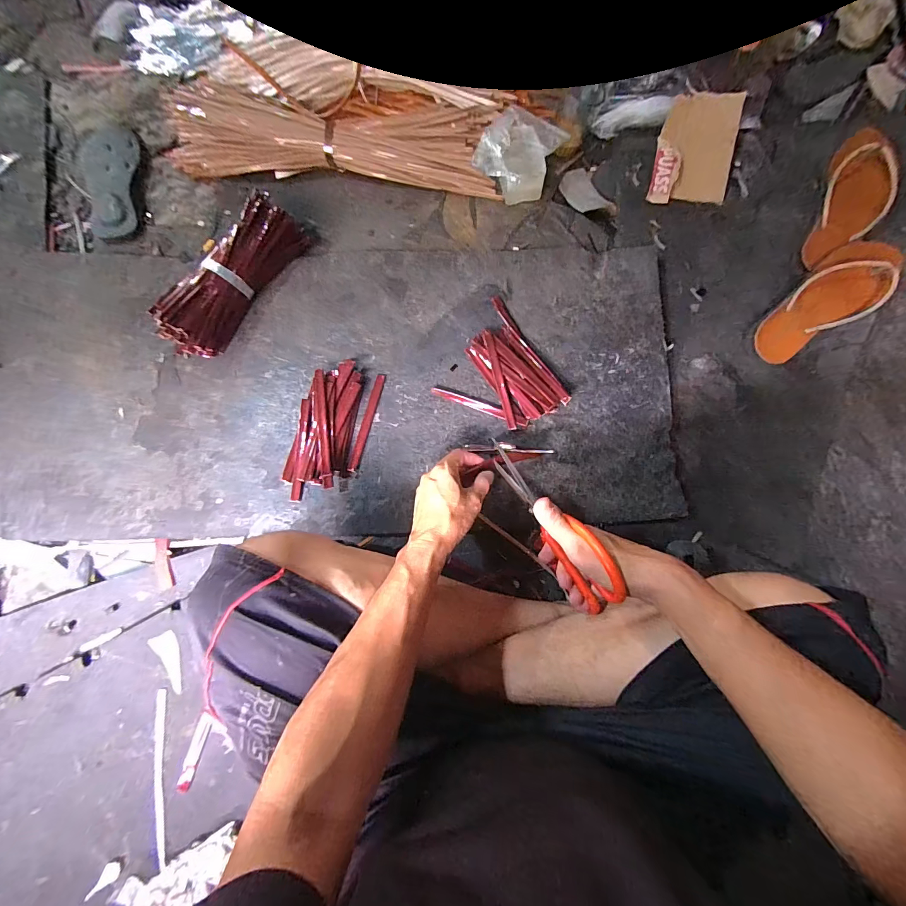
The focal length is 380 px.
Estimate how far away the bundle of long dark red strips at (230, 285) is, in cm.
55.8
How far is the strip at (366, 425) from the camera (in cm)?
55.2
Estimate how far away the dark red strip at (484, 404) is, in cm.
55.5
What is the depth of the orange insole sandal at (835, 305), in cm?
56.1
